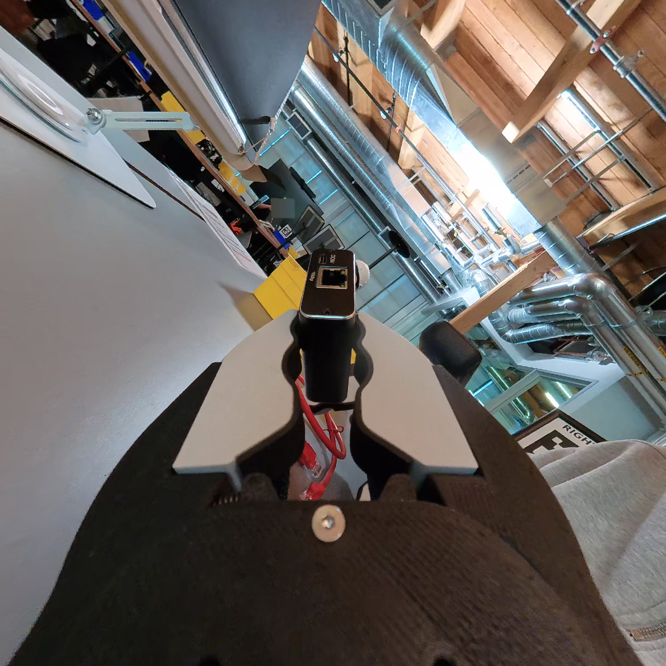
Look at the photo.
From where this photo was taken, how far away is the spot at pixel (x=623, y=302)?
(1) 7.0 feet
(2) 10.4 feet
(3) 15.4 feet
(4) 4.8 feet

(1)

Distance from the spot at pixel (x=444, y=84) to the spot at pixel (x=20, y=432)?
(1) 6.2 feet
(2) 11.0 feet
(3) 34.5 feet
(4) 19.5 feet

(2)

The spot at pixel (x=20, y=432): more than 0.6 feet from the lens or not?
(1) No
(2) Yes

(1)

What's the z-distance of the spot at pixel (x=451, y=159) from the camera?
(1) 19.6 feet
(2) 13.3 feet

(2)

Say the depth of the spot at pixel (x=233, y=189).
(1) 1.0 feet
(2) 2.1 feet
(3) 8.7 feet
(4) 4.3 feet

(3)

